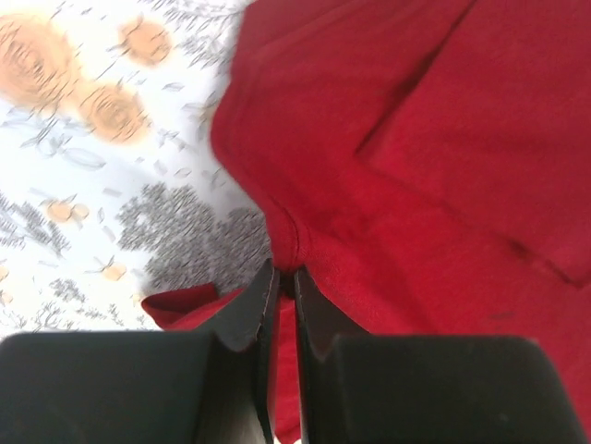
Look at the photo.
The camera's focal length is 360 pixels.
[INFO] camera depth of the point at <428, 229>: 0.22 m
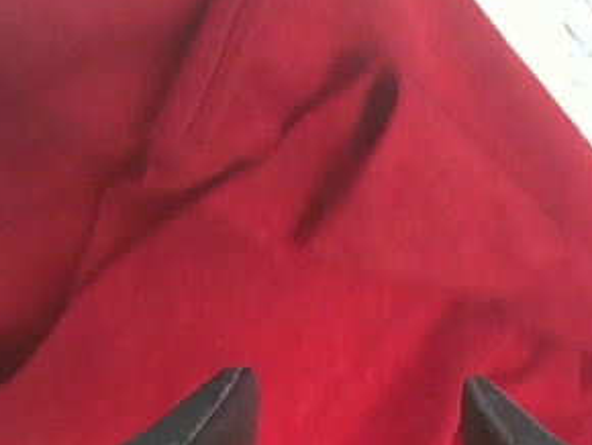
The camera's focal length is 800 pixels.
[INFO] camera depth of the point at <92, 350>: 0.18 m
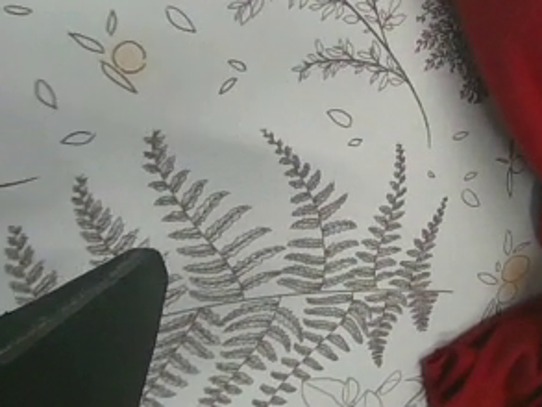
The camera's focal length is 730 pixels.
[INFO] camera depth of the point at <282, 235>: 0.20 m
